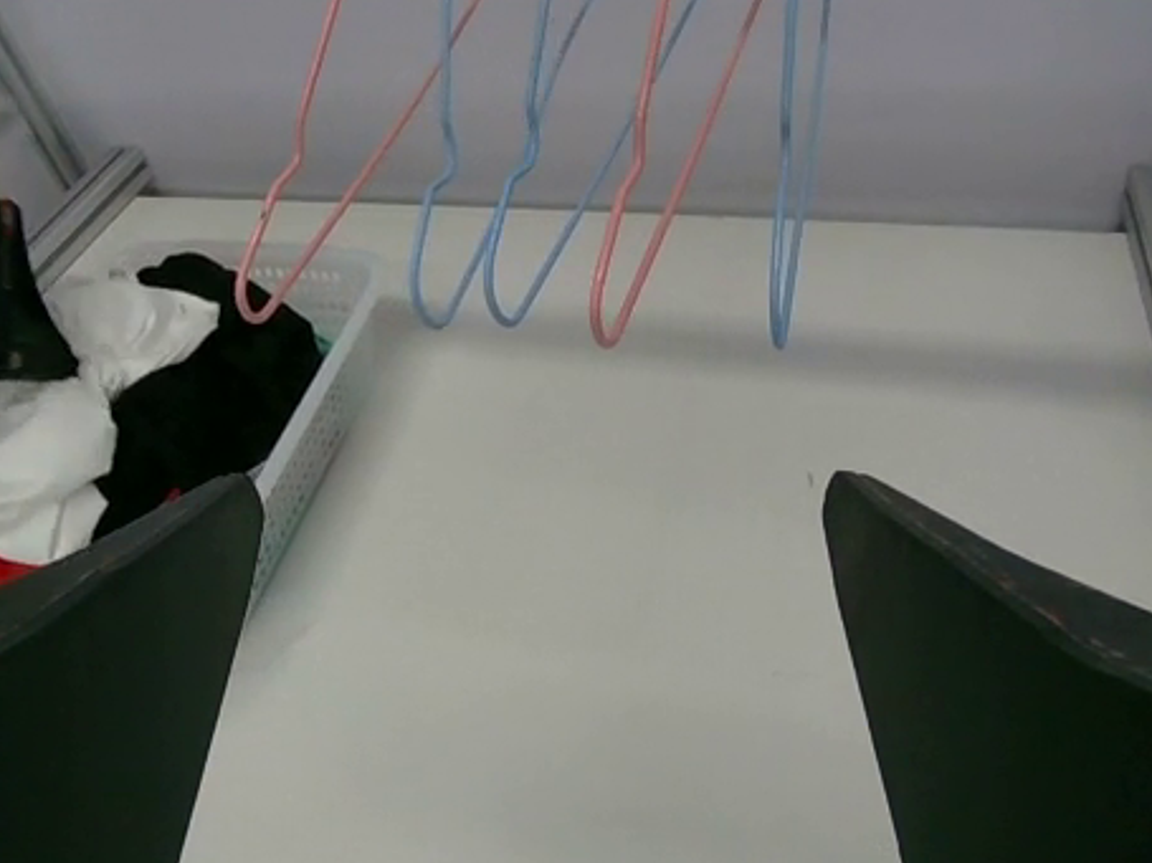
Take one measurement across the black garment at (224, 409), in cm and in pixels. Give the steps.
Physical span: about 10.8 cm
Edge pixels: (125, 390), (287, 422)
Span in the image = sqrt((287 - 125)^2 + (422 - 390)^2) = 165 px
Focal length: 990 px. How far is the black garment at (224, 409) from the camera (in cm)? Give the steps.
Depth = focal length * physical span / span in the image = 990 * 10.8 / 165 = 64.8 cm
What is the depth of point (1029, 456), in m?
0.651
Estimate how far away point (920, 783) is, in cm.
11.4
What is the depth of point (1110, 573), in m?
0.582
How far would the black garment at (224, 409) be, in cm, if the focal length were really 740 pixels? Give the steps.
Depth = focal length * physical span / span in the image = 740 * 10.8 / 165 = 48.4 cm
